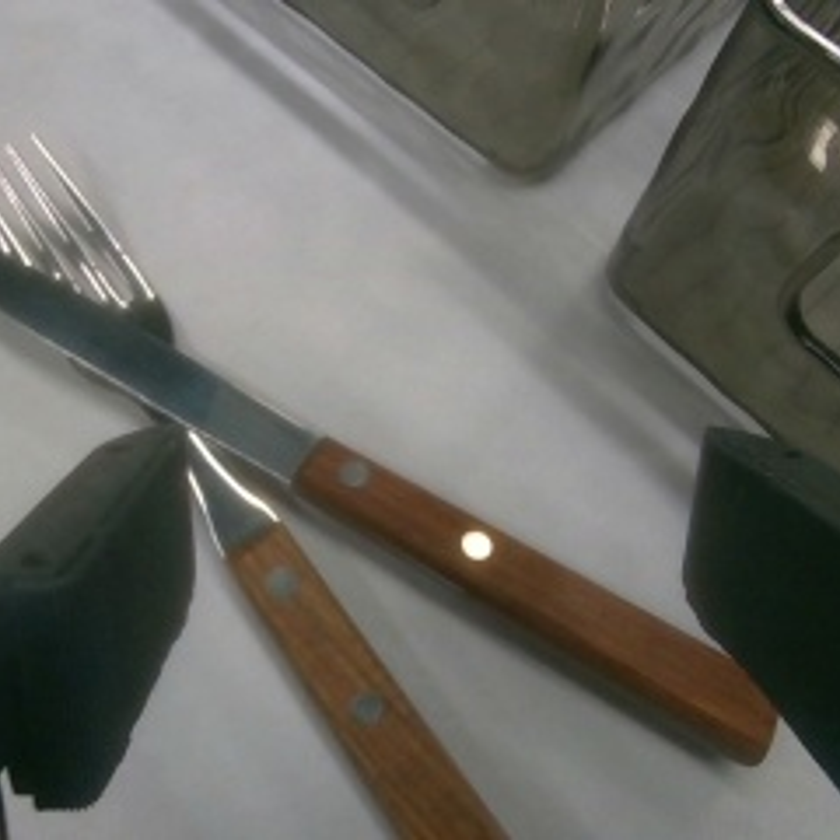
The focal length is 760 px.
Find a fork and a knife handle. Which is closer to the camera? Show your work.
Fork: pixel (57, 239), depth: about 18.0 cm
Knife handle: pixel (673, 670), depth: about 13.6 cm
Depths: 13.6 < 18.0
Closer: knife handle
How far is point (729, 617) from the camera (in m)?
0.091
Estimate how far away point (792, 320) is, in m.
0.135
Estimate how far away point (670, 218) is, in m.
0.144
